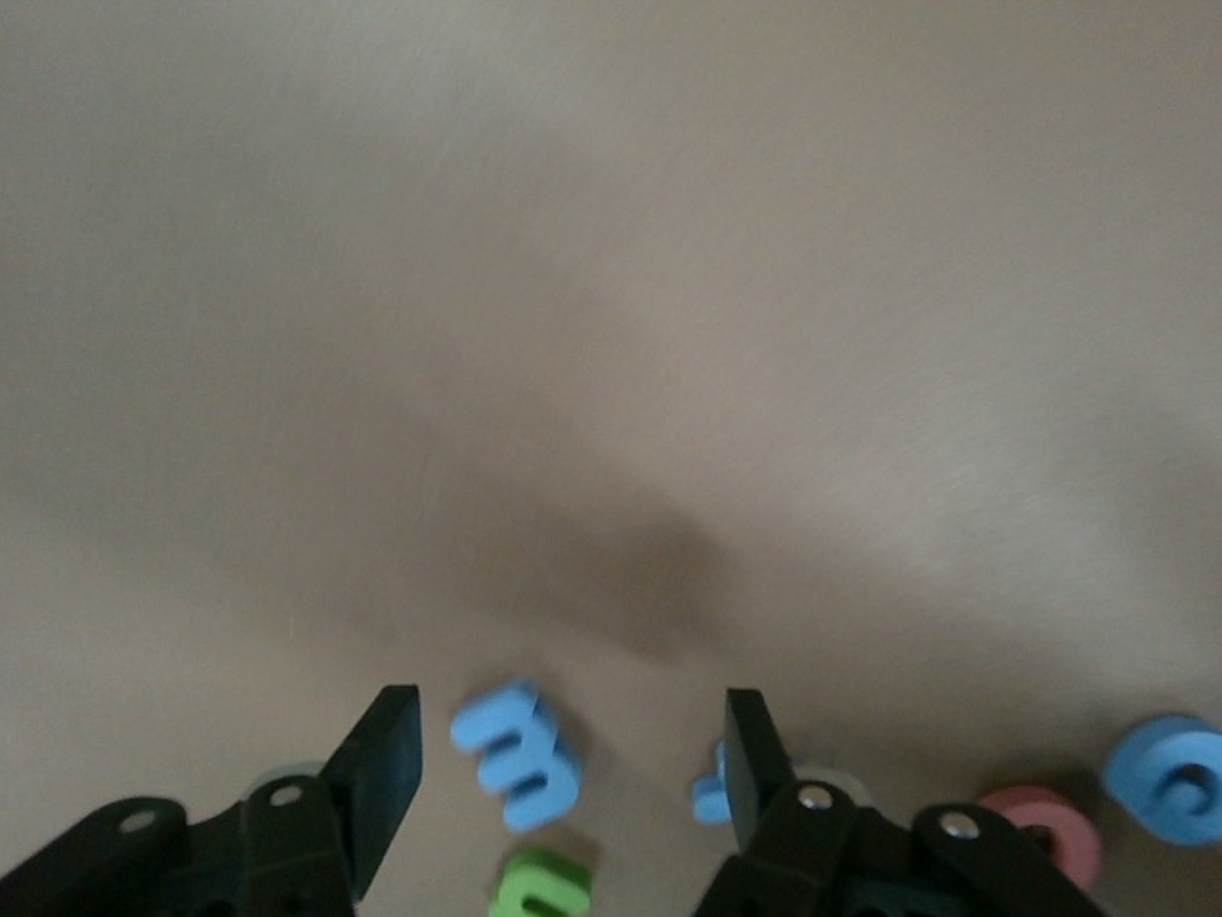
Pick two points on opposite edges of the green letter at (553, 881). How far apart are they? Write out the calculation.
Actual size ≈ 2.6 cm
Edge pixels: (497, 881), (590, 881)
Size in pixels = 590 - 497 = 93 px
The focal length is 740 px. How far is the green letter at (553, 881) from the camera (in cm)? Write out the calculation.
Distance from the camera = focal length * actual size / size in pixels = 740 * 2.6 / 93 = 20.7 cm
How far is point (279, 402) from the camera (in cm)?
18.6
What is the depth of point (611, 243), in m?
0.174
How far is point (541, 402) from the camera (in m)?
0.183
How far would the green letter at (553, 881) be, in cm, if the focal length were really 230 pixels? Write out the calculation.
Distance from the camera = focal length * actual size / size in pixels = 230 * 2.6 / 93 = 6.4 cm
